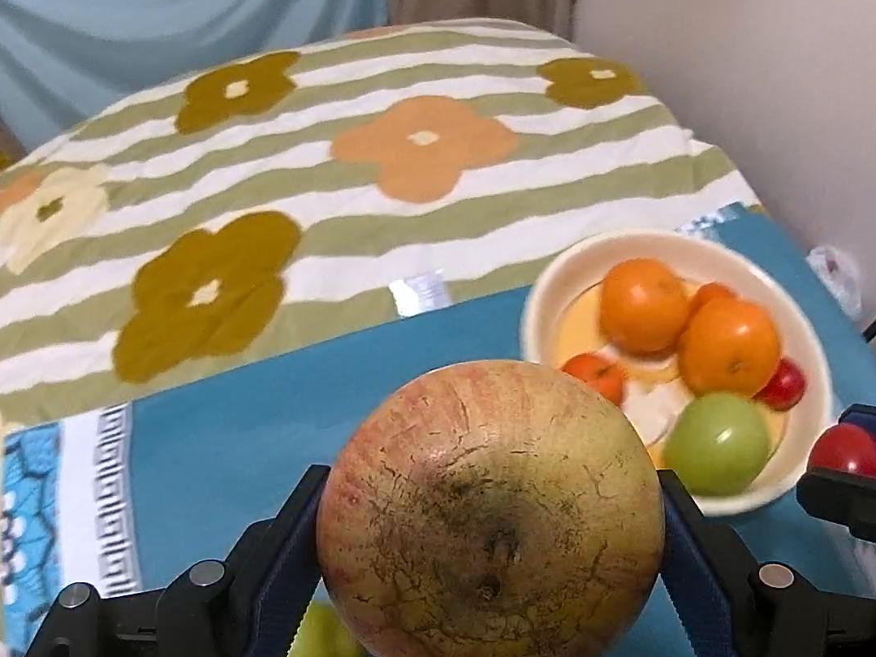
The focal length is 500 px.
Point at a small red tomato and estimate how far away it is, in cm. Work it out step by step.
Position in the image: (607, 376)
Endpoints: (574, 356), (624, 388)
Size in pixels = sqrt((624 - 574)**2 + (388 - 356)**2) = 59 px
True size ~ 3.2 cm
Distance from the camera = focal length * true size / size in pixels = 500 * 3.2 / 59 = 27.1 cm
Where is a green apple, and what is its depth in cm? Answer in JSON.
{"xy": [720, 446], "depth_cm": 22.3}
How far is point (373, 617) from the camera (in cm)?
7.7
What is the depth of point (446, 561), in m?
0.077
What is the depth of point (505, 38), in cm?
100.0
